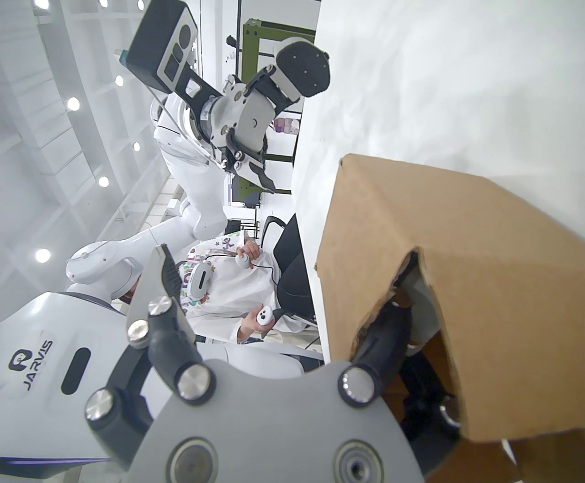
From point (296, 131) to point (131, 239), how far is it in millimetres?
786

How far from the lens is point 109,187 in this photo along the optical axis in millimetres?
4448

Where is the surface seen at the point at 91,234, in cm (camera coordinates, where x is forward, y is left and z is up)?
(416.3, 393.6, -19.7)

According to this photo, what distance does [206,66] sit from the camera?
16.616 feet

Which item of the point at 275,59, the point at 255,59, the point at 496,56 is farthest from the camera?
the point at 255,59

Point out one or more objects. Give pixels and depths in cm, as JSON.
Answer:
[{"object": "carton", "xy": [457, 256], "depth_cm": 5.6}]

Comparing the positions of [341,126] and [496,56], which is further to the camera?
[341,126]

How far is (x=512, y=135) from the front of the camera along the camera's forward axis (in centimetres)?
9.9

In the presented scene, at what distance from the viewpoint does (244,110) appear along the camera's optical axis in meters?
0.22

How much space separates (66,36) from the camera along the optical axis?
305.0cm

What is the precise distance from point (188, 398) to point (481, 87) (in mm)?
190

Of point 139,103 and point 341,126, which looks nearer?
point 341,126

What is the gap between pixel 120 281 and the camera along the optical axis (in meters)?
0.51

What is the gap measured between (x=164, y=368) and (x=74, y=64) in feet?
18.34

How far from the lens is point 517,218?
0.248ft

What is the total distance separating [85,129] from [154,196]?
6.474 feet

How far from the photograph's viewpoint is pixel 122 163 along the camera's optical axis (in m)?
4.66

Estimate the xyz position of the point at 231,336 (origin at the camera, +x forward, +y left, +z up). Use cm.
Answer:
(83.7, 22.3, -43.7)
